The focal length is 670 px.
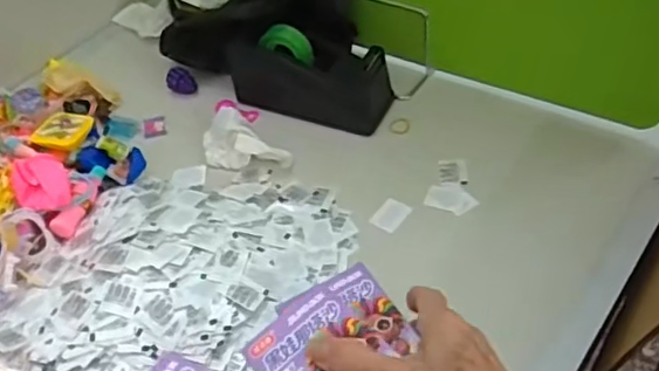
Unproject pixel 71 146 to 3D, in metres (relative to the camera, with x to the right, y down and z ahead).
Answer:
(-0.233, -0.035, 0.605)

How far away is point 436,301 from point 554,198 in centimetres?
19.7

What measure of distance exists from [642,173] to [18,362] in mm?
509

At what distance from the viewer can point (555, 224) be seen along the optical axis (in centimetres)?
53.7

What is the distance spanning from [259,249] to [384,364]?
0.672 feet

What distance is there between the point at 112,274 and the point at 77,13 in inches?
15.18

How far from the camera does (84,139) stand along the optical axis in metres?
0.628

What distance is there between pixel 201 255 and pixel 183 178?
119 mm

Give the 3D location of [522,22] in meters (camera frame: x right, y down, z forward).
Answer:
(0.218, -0.184, 0.757)

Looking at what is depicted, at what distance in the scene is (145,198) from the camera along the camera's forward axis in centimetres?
56.3

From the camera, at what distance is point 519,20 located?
76.0cm

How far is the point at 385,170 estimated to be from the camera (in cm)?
59.6

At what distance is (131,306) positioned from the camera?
49.2cm

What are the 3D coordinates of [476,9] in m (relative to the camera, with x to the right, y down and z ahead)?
(0.174, -0.208, 0.791)

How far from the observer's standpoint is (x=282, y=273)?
20.51 inches

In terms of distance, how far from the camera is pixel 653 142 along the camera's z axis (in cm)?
57.5

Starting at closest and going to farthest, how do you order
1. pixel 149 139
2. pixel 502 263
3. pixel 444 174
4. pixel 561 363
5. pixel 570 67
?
pixel 561 363 → pixel 502 263 → pixel 444 174 → pixel 149 139 → pixel 570 67

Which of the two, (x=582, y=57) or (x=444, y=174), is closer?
(x=444, y=174)

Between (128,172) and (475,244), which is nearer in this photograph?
(475,244)

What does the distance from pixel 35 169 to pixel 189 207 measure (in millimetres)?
129

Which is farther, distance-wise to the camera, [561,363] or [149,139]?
[149,139]

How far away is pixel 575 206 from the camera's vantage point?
545 millimetres

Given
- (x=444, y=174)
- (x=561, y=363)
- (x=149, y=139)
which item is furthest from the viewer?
(x=149, y=139)
